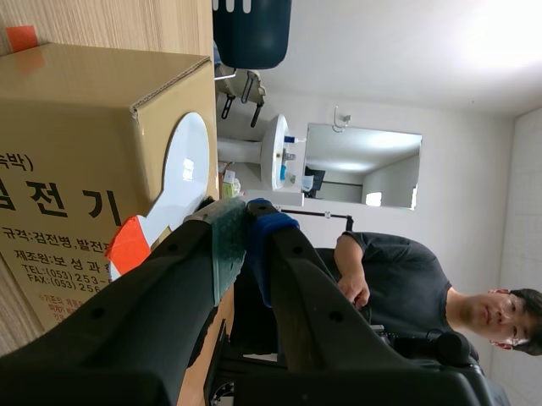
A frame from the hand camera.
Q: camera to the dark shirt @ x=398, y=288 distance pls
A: 102 cm.
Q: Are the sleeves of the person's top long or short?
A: Short
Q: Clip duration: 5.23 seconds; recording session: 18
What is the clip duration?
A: The clip duration is 5.23 seconds.
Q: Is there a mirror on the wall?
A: Yes, there is a mirror on the wall.
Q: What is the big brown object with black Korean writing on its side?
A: A cardboard box
